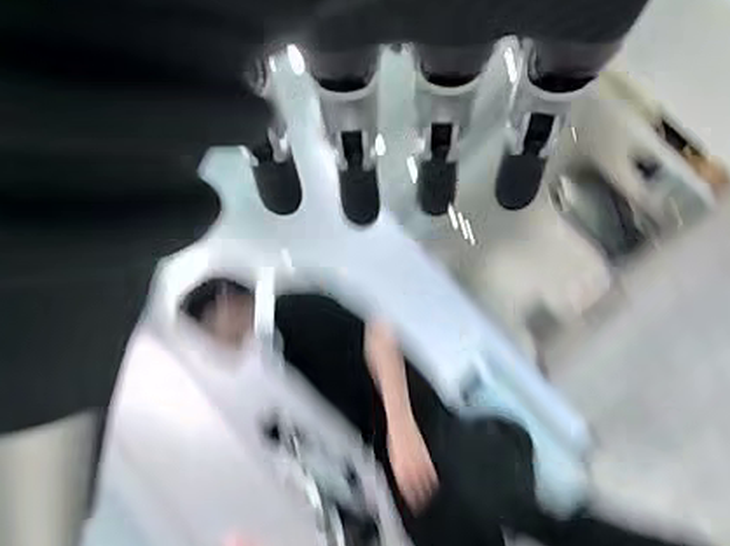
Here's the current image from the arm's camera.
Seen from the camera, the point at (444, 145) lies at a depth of 16.7 centimetres.
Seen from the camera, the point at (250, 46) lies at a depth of 6.4 centimetres.
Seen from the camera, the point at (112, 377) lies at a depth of 9.7 centimetres.
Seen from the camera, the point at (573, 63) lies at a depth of 10.2 centimetres.
